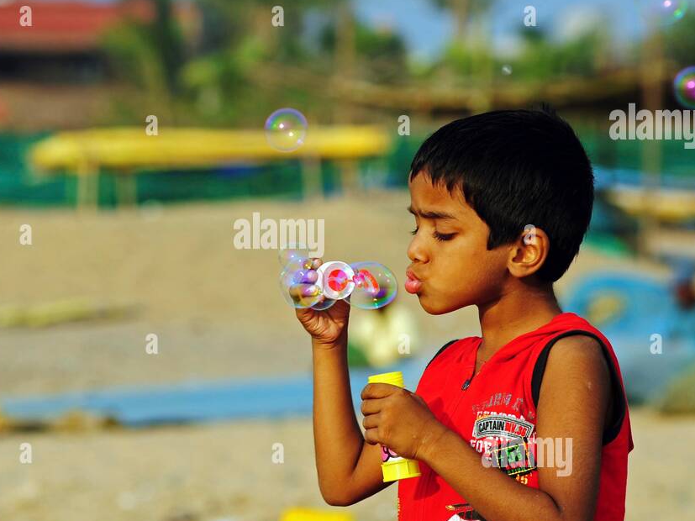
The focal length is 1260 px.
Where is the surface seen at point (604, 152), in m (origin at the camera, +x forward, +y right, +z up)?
(23.45, 4.70, 1.97)

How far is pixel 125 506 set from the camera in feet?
19.6

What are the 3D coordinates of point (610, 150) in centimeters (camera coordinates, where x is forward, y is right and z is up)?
(2300, 471, 197)

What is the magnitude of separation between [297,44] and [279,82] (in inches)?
430

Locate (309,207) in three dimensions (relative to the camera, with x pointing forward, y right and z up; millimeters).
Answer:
(19820, -593, 836)

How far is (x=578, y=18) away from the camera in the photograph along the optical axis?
61987 mm

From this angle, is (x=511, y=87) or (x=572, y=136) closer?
(x=572, y=136)

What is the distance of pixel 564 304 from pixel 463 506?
32.3 ft

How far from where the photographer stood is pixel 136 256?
16082mm

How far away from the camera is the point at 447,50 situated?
3322 centimetres

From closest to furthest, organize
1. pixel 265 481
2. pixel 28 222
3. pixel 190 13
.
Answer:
pixel 265 481 → pixel 28 222 → pixel 190 13

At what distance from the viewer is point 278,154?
22.1m

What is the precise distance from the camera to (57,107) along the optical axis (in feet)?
106

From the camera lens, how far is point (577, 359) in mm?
1621

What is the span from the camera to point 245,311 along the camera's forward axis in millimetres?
14203

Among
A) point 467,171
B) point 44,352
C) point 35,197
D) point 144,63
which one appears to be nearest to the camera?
point 467,171

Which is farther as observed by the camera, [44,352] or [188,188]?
[188,188]

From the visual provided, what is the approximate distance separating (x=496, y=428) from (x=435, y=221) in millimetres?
288

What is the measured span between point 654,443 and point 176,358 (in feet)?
16.7

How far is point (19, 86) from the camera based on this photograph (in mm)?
32299

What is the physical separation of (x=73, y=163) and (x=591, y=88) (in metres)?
8.46

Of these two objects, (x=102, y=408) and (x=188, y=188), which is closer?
(x=102, y=408)

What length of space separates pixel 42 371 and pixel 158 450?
3.35 m
